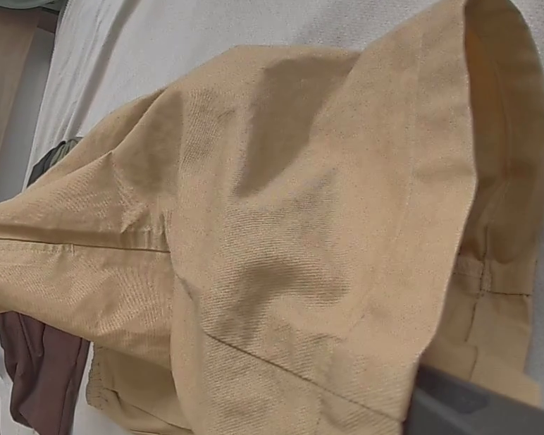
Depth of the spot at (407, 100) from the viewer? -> Somewhere near 5.0 in.
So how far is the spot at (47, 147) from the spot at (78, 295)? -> Looks like 25.6 in.
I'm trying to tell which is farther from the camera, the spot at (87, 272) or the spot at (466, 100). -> Probably the spot at (87, 272).
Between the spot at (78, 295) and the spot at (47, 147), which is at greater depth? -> Farther: the spot at (47, 147)
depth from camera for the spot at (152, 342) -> Around 8.7 in.
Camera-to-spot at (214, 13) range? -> I'd estimate 12.2 in.
